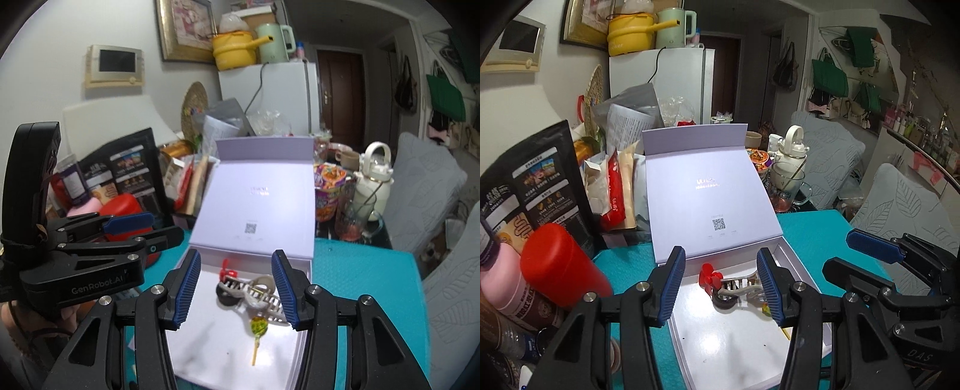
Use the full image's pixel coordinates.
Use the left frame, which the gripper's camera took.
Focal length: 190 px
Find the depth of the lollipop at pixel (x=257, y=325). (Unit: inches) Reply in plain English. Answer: In camera coordinates, the lollipop at pixel (x=257, y=325) has a depth of 8.8 in.
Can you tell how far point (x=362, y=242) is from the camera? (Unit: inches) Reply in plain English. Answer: Point (x=362, y=242) lies at roughly 13.5 in from the camera.
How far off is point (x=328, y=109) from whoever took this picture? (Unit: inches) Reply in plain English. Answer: The z-distance from the camera to point (x=328, y=109) is 114.2 in.
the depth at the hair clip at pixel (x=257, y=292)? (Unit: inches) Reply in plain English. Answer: The hair clip at pixel (x=257, y=292) is at a depth of 9.2 in.
